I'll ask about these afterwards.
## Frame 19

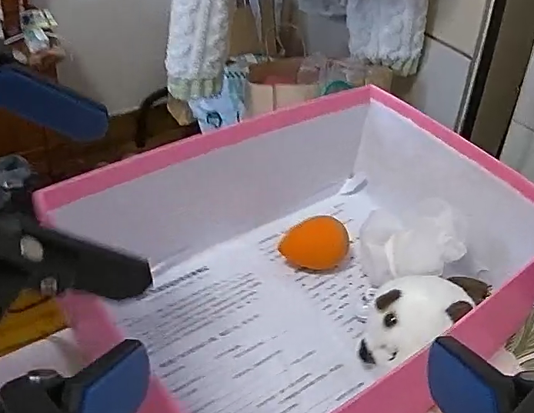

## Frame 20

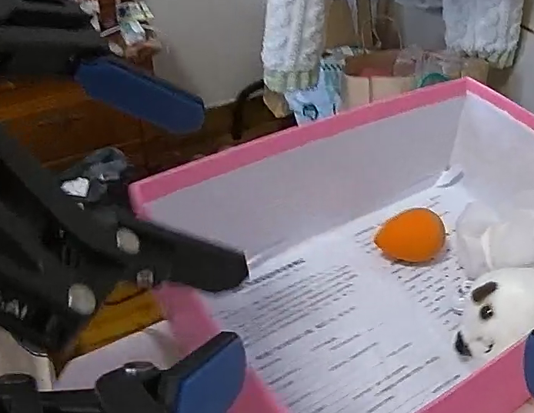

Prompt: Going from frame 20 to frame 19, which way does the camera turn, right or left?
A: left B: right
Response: B

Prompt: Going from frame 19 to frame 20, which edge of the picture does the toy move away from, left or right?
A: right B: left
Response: B

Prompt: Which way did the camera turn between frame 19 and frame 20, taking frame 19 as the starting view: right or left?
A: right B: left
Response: B

